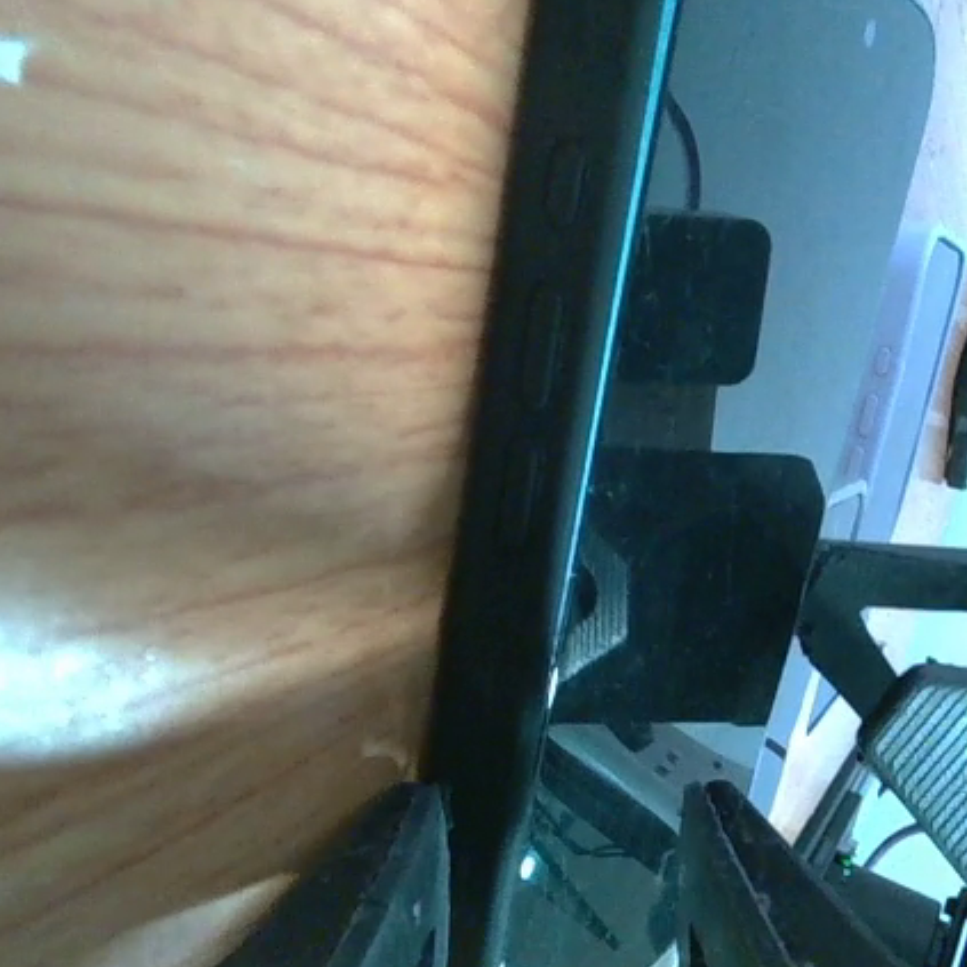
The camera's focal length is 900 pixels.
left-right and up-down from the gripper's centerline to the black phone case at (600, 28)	3 mm right, 77 mm up
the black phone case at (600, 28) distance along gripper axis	15 mm
